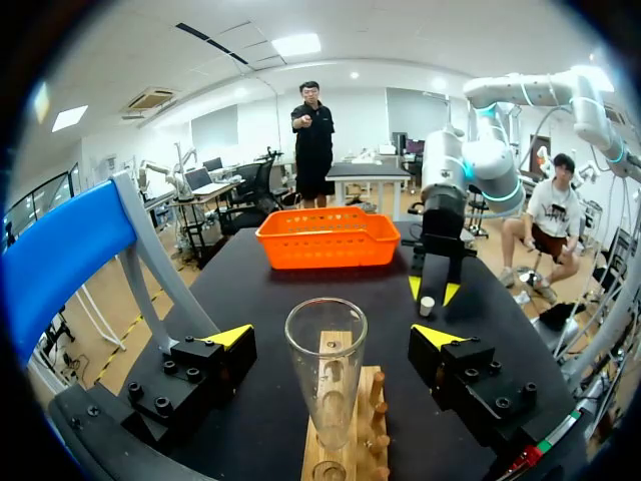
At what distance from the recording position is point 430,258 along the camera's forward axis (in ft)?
1.503

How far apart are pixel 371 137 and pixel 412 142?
0.992 metres

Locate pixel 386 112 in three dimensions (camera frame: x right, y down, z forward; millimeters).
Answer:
(1329, -3297, 4197)

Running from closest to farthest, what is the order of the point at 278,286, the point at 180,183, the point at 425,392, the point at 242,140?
the point at 425,392, the point at 278,286, the point at 180,183, the point at 242,140

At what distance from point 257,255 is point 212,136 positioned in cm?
588.9

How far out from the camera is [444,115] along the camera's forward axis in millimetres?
4093

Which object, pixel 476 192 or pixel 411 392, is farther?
pixel 476 192

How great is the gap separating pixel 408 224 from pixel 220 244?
2.289 m

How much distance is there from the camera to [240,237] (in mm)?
620

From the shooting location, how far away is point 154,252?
6.02 inches

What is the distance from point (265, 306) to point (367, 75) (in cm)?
462.9

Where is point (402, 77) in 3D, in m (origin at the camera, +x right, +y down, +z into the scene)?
(1.454, -3.513, 3.073)

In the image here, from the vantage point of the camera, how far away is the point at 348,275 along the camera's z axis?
0.424 metres

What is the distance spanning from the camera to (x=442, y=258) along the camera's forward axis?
0.455 meters

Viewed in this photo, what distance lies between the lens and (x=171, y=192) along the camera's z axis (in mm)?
2555

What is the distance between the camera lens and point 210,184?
1.955 m

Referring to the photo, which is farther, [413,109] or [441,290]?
[413,109]
